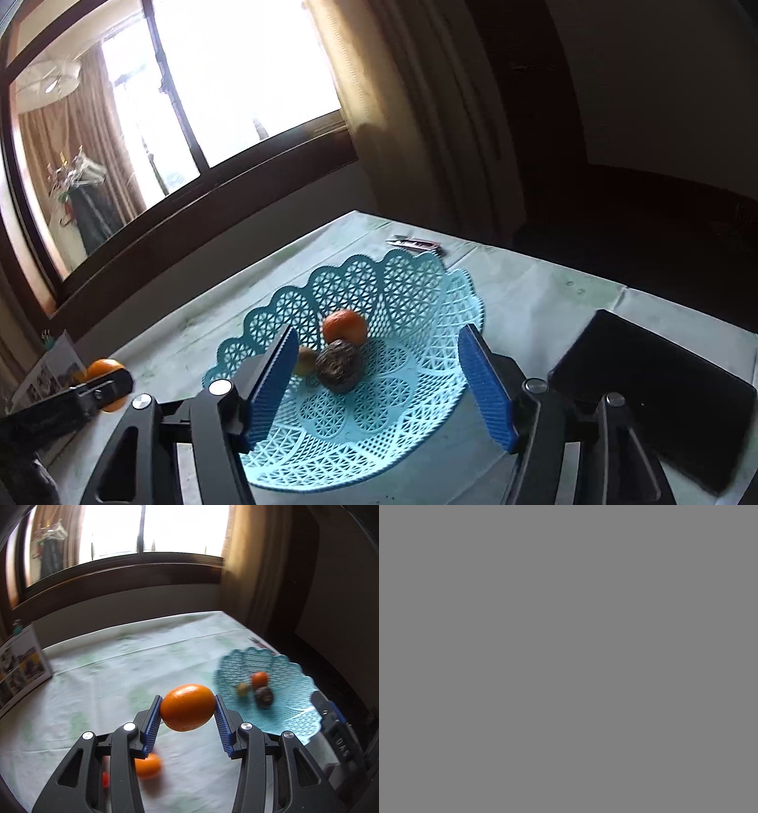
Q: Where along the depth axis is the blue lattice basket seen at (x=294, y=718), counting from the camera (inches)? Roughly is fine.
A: 8 inches
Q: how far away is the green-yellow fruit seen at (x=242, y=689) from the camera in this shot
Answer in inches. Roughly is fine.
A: 9 inches
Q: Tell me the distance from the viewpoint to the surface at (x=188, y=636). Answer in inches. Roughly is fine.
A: 16 inches
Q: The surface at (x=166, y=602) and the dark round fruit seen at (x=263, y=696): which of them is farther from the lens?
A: the surface at (x=166, y=602)
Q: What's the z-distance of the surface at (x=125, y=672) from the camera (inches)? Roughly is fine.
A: 11 inches
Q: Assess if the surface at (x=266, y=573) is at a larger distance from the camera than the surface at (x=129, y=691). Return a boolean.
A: true
